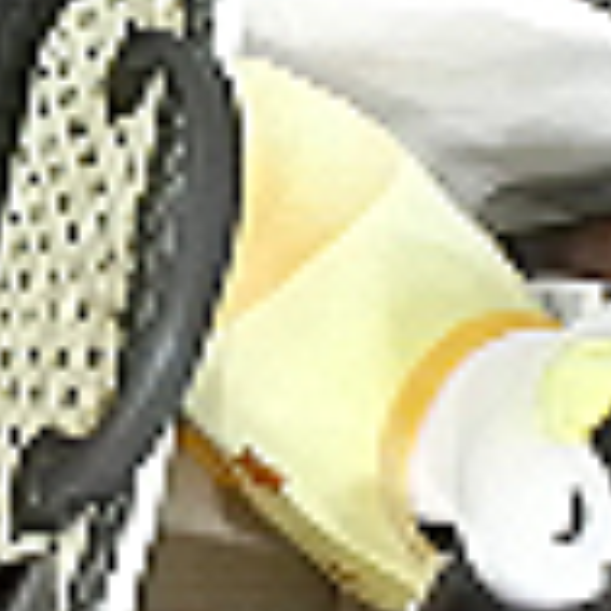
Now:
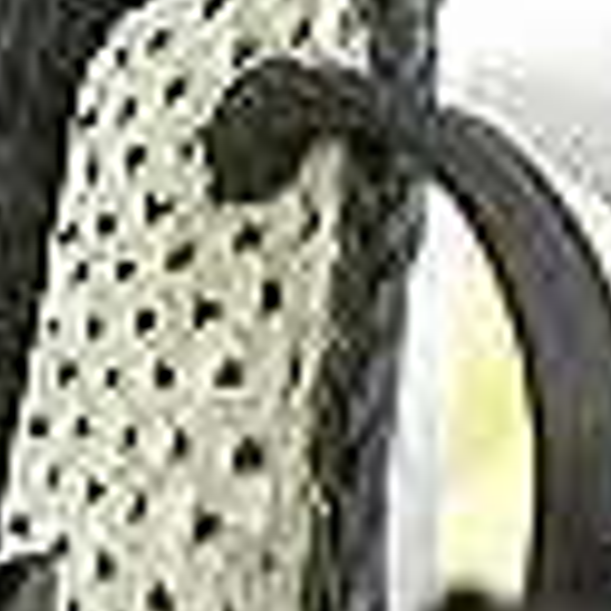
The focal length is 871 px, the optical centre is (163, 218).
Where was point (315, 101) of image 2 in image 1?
[145, 49]
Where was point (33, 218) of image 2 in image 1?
[0, 144]
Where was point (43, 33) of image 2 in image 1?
[15, 11]
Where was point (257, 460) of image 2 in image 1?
[113, 263]
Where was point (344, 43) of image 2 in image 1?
[170, 18]
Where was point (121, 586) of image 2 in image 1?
[40, 363]
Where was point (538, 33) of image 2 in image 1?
[350, 20]
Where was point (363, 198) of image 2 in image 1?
[167, 104]
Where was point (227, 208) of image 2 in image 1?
[115, 125]
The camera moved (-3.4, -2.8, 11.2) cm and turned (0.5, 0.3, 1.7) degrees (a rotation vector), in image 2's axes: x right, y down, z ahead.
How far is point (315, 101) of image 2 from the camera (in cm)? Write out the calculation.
Match in image 1: (145, 49)
Lens distortion: small
With the camera's turn undone = (145, 49) rotated by (-0.5, -0.3, -1.7) degrees = (136, 58)
Parallax in x = 136 - 315 = -179 px
Pixels from centre = 136 - 163 = -27 px
Depth = (focal length · move right - pixels from centre · move ahead) / parallax = (871 · (-3.4) - (-27) · 11.2) / (-179) = (-2961.4 - (-302.4)) / (-179) = -2659 / (-179) = 14.9 cm
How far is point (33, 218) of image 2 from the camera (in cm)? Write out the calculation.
Match in image 1: (0, 144)
Lens distortion: small
With the camera's turn undone = (0, 144) rotated by (-0.5, -0.3, -1.7) degrees = (-7, 157)
Parallax in y = 157 - 218 = -61 px
Pixels from centre = 157 - 218 = -61 px
Depth = (focal length · move down - pixels from centre · move ahead) / parallax = (871 · (-2.8) - (-61) · 11.2) / (-61) = (-2438.8 - (-683.2)) / (-61) = -1755.6 / (-61) = 28.8 cm
